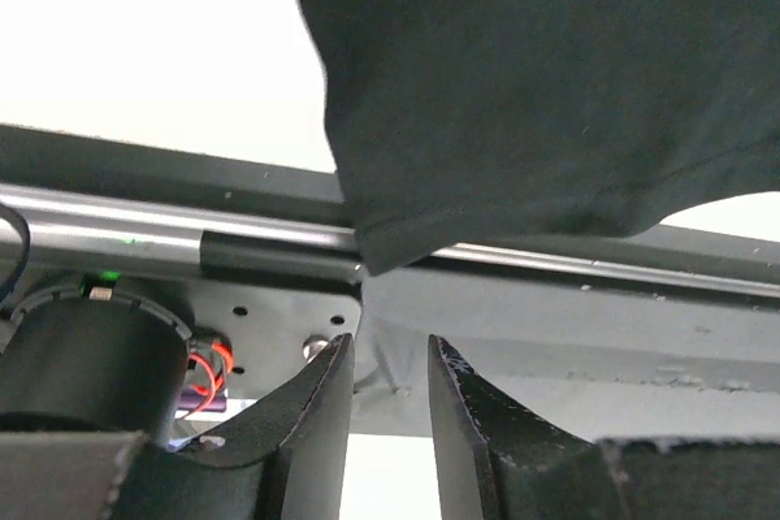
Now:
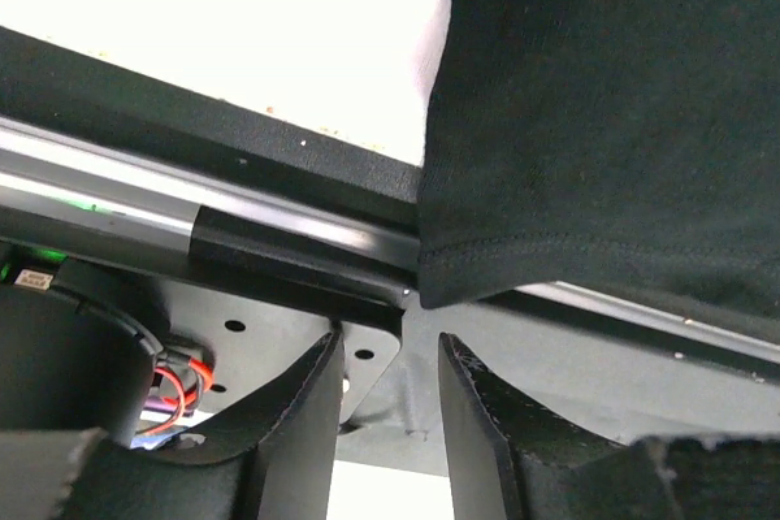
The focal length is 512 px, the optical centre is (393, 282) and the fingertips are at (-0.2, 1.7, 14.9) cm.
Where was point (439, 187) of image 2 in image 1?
[352, 184]
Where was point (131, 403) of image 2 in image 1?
[173, 384]
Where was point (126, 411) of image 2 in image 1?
[169, 391]
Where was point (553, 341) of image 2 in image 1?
[481, 291]
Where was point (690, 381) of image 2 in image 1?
[607, 310]
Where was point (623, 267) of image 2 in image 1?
[503, 221]
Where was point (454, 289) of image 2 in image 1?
[388, 258]
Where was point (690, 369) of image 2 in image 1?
[600, 298]
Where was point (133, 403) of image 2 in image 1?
[174, 384]
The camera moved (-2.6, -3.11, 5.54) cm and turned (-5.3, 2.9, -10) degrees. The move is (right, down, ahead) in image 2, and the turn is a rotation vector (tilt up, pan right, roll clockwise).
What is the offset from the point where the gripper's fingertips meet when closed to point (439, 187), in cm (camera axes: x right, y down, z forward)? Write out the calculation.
Match in image 1: (352, 184)
Lens distortion: small
With the camera's turn undone = (352, 184) rotated by (5.3, -2.9, 10) degrees = (347, 125)
Disparity in x = 347 − 439 = -92 px
Pixels from centre = 347 − 393 = -46 px
Depth = (focal length × move right − pixels from centre × move ahead) / disparity = (512 × (-2.6) − (-46) × 5.54) / (-92) = (-1331.2 − (-254.84)) / (-92) = -1076.36 / (-92) = 11.7 cm
Right of the camera = (x − centre x) × depth / focal length = (439 − 393) × 11.7 / 512 = 1.1 cm
Down from the camera = (y − centre y) × depth / focal length = (187 − 282) × 11.7 / 512 = -2.2 cm
From the fingertips = (right, down, depth) − fingertips = (1.1, -2.2, 11.7) − (-0.2, 1.7, 14.9) = (1.3, -3.9, -3.2) cm
Between the fingers? no
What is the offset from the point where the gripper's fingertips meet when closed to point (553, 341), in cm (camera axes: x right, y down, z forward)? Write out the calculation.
Match in image 1: (481, 291)
Lens distortion: small
With the camera's turn undone = (481, 291) rotated by (5.3, -2.9, 10) degrees = (456, 257)
Disparity in x = 456 − 553 = -97 px
Pixels from centre = 456 − 393 = 63 px
Depth = (focal length × move right − pixels from centre × move ahead) / disparity = (512 × (-2.6) − 63 × 5.54) / (-97) = (-1331.2 − 349.02) / (-97) = -1680.22 / (-97) = 17.3 cm
Right of the camera = (x − centre x) × depth / focal length = (553 − 393) × 17.3 / 512 = 5.4 cm
Down from the camera = (y − centre y) × depth / focal length = (341 − 282) × 17.3 / 512 = 2.0 cm
From the fingertips = (right, down, depth) − fingertips = (5.4, 2.0, 17.3) − (-0.2, 1.7, 14.9) = (5.6, 0.3, 2.4) cm
Between the fingers? no
